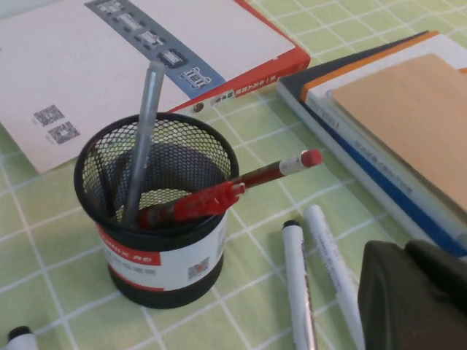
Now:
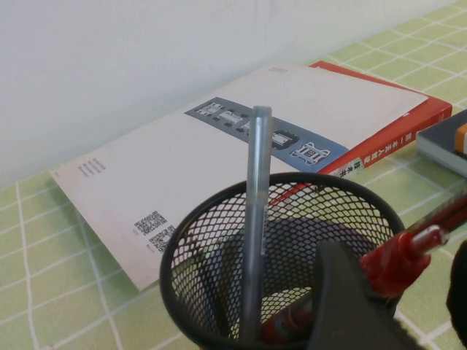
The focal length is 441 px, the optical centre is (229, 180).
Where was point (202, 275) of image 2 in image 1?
[101, 176]
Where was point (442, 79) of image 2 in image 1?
[312, 27]
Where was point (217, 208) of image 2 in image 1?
[117, 130]
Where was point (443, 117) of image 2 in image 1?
[301, 68]
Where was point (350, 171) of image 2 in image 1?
[224, 99]
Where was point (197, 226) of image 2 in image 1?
[101, 143]
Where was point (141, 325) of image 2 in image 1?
[40, 200]
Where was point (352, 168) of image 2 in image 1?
[226, 97]
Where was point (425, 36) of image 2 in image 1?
out of view
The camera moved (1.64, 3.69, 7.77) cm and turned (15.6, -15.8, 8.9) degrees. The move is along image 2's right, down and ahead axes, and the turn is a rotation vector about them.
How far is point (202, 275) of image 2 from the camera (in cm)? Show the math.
Same point in image 1: (101, 176)
Lens distortion: small
Without the rotation = (101, 176) rotated by (-15.6, 15.8, -8.9) degrees = (234, 308)
Shift in y = 308 - 275 = 33 px
Pixels from centre = 308 - 180 = 128 px
Depth = (focal length * move down - pixels from centre * move ahead) / shift = (441 * 3.69 - 128 * 7.77) / 33 = (1627.29 - 994.56) / 33 = 632.73 / 33 = 19.2 cm
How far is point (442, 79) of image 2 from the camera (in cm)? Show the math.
Same point in image 1: (312, 27)
Lens distortion: small
Without the rotation = (312, 27) rotated by (-15.6, 15.8, -8.9) degrees = (422, 125)
Shift in y = 125 - 79 = 46 px
Pixels from centre = 125 - 180 = -55 px
Depth = (focal length * move down - pixels from centre * move ahead) / shift = (441 * 3.69 - (-55) * 7.77) / 46 = (1627.29 - (-427.35)) / 46 = 2054.64 / 46 = 44.7 cm
